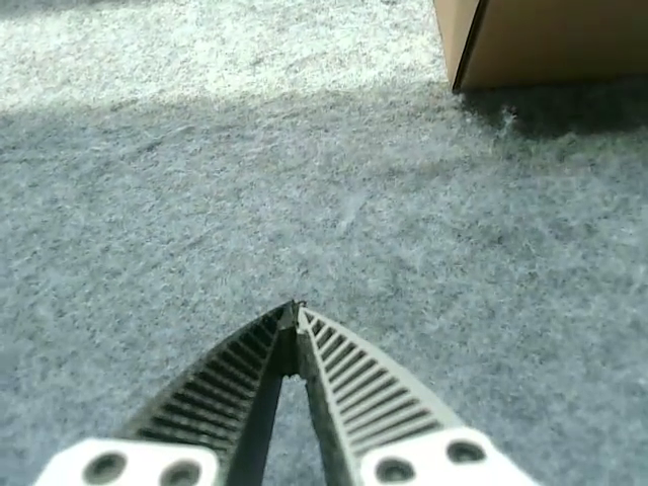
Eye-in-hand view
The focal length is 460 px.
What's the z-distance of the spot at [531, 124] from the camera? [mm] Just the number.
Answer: 181
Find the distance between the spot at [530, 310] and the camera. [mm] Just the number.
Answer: 157
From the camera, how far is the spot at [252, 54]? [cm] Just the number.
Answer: 20.5
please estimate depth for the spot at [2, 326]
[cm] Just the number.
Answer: 17.0
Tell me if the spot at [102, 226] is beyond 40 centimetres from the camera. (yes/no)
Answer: no
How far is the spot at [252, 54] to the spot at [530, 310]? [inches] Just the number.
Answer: 6.1
